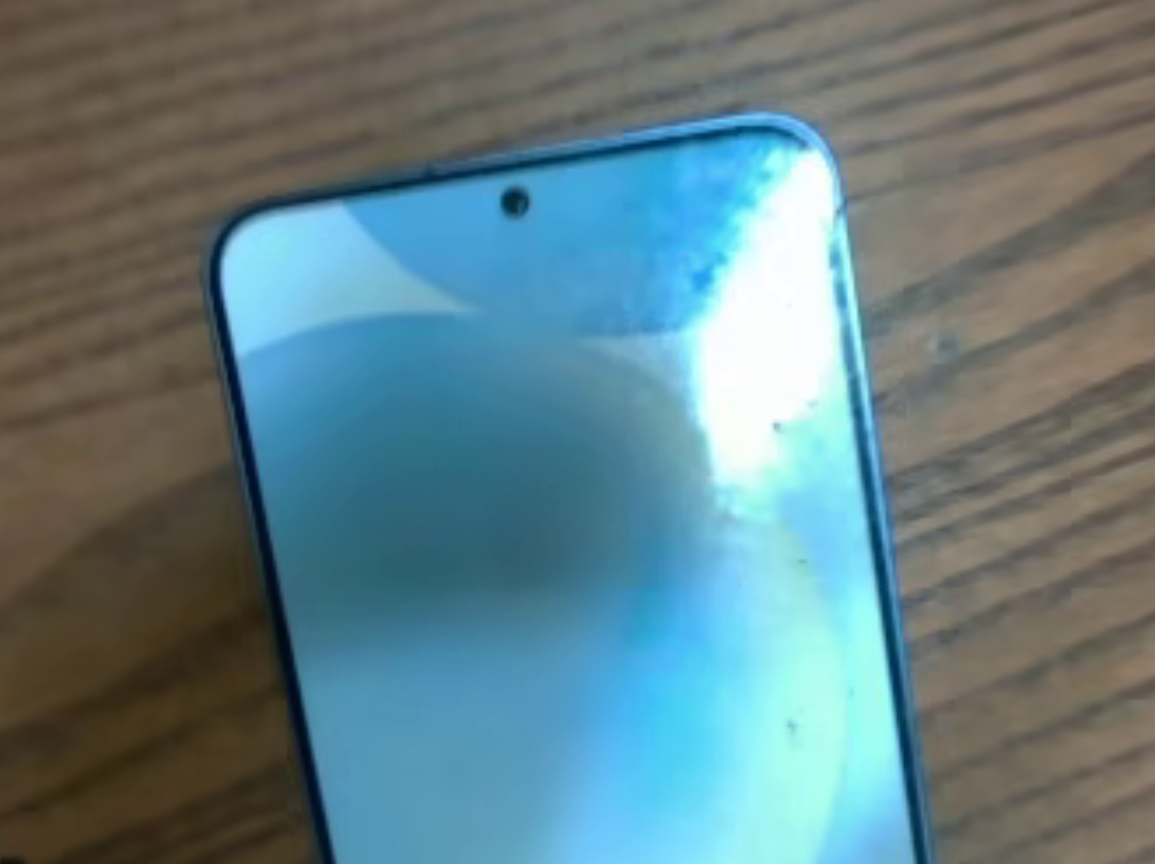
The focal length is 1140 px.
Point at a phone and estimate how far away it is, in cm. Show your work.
Location: (540, 351)
Edge pixels: (294, 720), (900, 637)
Apparent span = √((900 − 294)² + (720 − 637)²) = 612 px
Actual span ≈ 7.5 cm
Depth = focal length × actual span / apparent span = 1140 × 7.5 / 612 = 14.0 cm
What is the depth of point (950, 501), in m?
0.148
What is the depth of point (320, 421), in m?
0.134
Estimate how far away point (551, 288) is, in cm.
13.4
